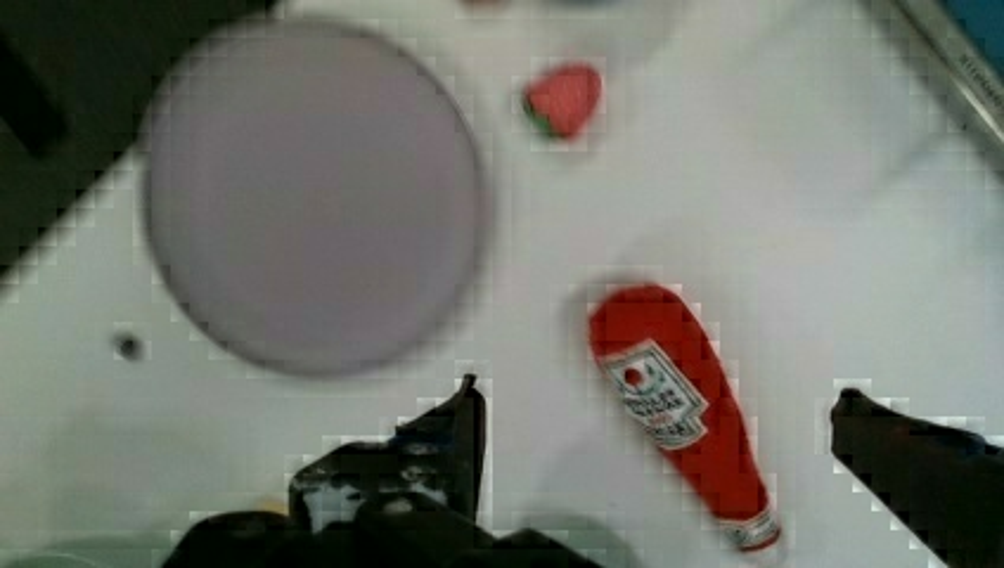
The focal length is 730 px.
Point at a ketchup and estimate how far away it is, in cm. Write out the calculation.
Location: (657, 360)
Edge pixels: (612, 294), (777, 533)
Span in pixels = √((777 - 612)² + (533 - 294)²) = 290 px
Physical span ≈ 19.9 cm
Depth = focal length × physical span / span in pixels = 730 × 19.9 / 290 = 50.1 cm
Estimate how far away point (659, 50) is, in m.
0.50
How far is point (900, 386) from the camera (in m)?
0.52
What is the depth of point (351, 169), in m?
0.47
